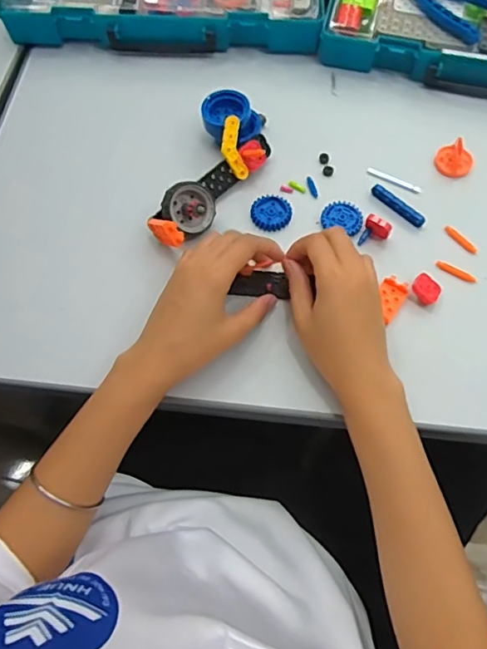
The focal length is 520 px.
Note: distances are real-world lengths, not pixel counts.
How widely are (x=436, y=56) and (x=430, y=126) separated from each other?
0.076 meters

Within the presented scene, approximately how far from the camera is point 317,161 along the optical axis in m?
0.538

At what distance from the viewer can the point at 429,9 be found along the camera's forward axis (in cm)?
55.5

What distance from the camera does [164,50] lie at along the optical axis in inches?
23.71

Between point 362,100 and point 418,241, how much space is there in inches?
7.32

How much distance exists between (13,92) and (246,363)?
41.8 centimetres

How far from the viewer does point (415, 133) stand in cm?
55.0

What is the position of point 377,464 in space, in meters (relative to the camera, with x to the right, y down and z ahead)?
(0.104, 0.109, 0.399)

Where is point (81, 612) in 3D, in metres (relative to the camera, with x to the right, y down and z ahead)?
(-0.081, 0.145, 0.262)

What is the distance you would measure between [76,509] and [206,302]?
0.198 metres

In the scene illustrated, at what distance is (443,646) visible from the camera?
36.1cm

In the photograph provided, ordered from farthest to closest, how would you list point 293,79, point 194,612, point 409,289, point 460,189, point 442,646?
point 293,79 > point 460,189 > point 409,289 > point 442,646 > point 194,612

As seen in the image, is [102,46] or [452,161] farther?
[102,46]

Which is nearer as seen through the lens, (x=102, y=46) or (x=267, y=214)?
(x=267, y=214)

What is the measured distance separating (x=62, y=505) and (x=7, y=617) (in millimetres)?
164

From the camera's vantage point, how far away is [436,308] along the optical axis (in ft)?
1.545

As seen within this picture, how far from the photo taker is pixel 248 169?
520 mm

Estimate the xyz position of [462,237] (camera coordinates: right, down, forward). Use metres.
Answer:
(0.211, -0.084, 0.494)

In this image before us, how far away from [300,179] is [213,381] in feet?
0.755

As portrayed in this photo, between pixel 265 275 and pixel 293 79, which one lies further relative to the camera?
pixel 293 79

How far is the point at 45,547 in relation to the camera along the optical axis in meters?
0.407

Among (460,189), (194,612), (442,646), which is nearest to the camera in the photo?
(194,612)

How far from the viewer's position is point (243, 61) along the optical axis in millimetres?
610
